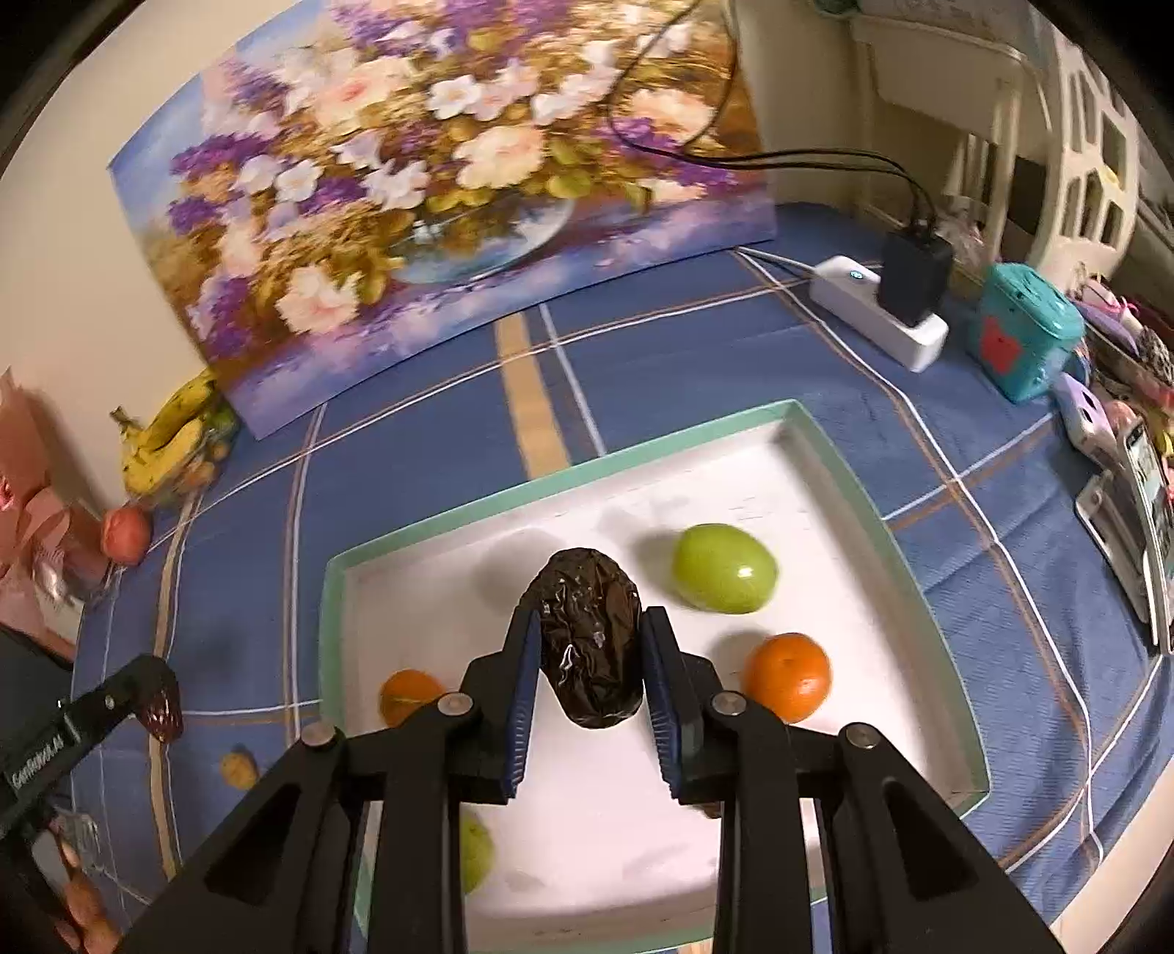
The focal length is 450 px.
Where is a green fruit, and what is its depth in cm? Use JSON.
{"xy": [723, 571], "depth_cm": 18.2}
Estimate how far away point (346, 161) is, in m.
0.249
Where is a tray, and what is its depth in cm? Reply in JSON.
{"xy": [601, 862], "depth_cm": 15.3}
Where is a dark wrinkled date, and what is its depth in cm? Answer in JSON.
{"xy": [585, 601], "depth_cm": 11.6}
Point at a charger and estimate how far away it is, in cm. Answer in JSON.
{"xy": [919, 260], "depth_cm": 19.7}
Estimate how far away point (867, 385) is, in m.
0.248
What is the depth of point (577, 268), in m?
0.364
